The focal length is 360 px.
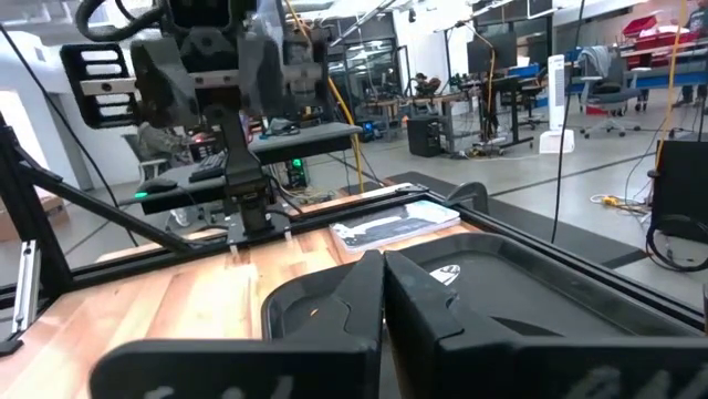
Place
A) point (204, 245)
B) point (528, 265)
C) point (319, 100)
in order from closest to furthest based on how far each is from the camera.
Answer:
1. point (319, 100)
2. point (528, 265)
3. point (204, 245)

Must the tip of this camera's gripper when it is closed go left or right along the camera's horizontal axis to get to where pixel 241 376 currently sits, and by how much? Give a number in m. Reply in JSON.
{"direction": "left", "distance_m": 0.022}

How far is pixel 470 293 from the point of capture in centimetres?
43.7

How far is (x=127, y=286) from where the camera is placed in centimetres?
61.6

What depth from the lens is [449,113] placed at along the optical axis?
14.435 ft

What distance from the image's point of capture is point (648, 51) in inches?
140.38

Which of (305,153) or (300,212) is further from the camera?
(305,153)

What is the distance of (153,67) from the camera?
237mm

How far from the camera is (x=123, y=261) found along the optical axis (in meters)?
0.69

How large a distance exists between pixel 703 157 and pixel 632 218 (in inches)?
27.95

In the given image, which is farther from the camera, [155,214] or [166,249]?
[155,214]

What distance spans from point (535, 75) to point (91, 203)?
183.39 inches

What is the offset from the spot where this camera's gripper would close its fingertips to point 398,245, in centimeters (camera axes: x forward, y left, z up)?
(48.2, -6.6, -5.4)

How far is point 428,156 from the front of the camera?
4654 mm

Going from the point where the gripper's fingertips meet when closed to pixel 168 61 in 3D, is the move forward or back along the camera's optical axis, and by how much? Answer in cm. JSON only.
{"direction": "forward", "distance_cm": 13.3}

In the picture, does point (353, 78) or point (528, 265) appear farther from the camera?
point (353, 78)

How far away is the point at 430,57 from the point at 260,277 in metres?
5.00

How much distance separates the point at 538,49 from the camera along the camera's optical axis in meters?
4.72

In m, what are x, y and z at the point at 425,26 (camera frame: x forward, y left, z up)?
(4.838, -0.991, 2.370)

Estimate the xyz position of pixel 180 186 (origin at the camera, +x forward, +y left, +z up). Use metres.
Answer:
(1.077, 0.516, 0.043)

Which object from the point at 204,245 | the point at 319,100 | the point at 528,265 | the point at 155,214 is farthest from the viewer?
the point at 155,214

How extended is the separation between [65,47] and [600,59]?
4.47 m

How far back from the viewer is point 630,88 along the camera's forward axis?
12.037 ft

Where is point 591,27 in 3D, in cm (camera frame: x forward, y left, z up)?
(462.8, -311.9, 226.6)

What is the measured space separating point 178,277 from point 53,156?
16.325ft

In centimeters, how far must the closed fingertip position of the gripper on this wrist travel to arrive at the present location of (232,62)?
23.6

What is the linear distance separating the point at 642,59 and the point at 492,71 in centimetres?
146.8
